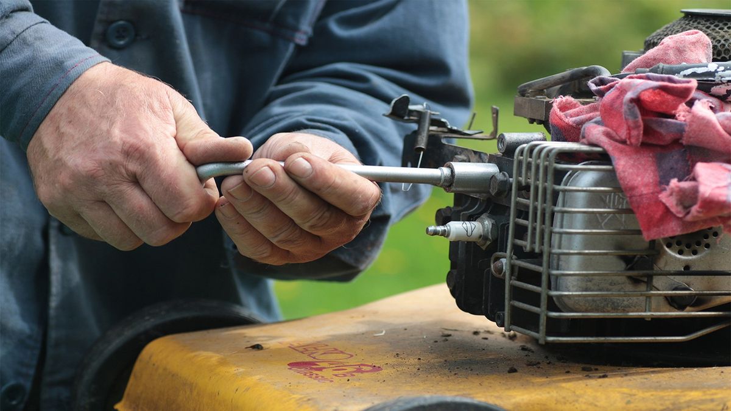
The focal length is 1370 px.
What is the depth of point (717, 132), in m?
0.839
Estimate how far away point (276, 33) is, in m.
1.245
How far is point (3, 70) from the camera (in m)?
0.982
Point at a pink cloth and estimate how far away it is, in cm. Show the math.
Pixel: (675, 51)
Edges: (622, 70), (710, 42)
Apparent span = √((710 - 622)² + (70 - 42)²) = 92 px
Physical span ≈ 6.3 cm
Depth = focal length · physical span / apparent span = 1370 · 6.3 / 92 = 93.8 cm
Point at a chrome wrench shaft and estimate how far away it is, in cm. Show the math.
Pixel: (391, 173)
Edges: (196, 169), (498, 171)
Apparent span = √((498 - 196)² + (171 - 169)²) = 302 px
Physical span ≈ 20.3 cm
Depth = focal length · physical span / apparent span = 1370 · 20.3 / 302 = 92.1 cm
